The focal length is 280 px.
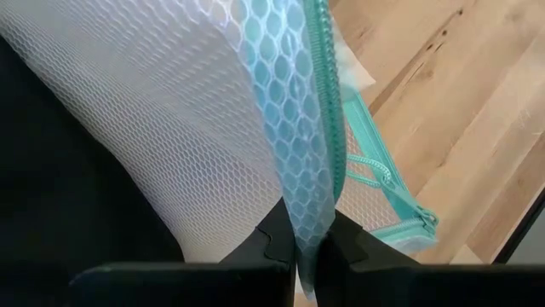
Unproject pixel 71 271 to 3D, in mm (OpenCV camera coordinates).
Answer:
(-103, 59, 138)

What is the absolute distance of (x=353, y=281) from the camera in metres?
0.055

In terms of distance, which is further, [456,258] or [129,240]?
[456,258]

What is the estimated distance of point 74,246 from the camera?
0.139 metres

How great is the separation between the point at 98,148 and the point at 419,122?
25.8cm

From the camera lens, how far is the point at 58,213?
13.8 centimetres

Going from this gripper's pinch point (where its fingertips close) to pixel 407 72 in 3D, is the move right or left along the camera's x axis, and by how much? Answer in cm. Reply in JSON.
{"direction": "right", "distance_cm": 10.9}

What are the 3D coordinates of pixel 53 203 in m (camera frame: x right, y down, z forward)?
(-0.112, 0.024, 0.137)

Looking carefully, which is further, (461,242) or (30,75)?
(461,242)

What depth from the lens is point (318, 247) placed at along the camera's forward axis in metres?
0.077

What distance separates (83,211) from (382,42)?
24.9cm

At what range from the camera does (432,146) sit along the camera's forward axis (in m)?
0.265

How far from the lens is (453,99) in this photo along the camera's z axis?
0.266 meters

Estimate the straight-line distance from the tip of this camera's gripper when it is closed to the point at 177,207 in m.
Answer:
0.092

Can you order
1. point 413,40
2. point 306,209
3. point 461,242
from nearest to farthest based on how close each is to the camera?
1. point 306,209
2. point 413,40
3. point 461,242

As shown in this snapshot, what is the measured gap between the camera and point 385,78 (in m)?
0.241

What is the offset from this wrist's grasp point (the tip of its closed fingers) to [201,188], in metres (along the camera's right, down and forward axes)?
(-0.052, -0.001, 0.047)

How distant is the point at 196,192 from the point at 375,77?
0.178 m

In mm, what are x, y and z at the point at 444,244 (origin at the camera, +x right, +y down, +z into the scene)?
(177, 92, 285)

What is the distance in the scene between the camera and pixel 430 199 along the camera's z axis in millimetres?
272

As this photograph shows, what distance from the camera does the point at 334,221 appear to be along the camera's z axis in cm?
7.7

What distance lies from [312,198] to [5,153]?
0.495ft

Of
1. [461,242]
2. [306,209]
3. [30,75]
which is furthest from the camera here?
[461,242]

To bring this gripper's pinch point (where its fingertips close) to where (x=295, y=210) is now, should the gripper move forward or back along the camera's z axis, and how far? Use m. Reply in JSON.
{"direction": "back", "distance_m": 0.041}

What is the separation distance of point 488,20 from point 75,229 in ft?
1.240

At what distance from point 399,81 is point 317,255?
215mm

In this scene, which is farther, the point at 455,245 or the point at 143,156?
the point at 455,245
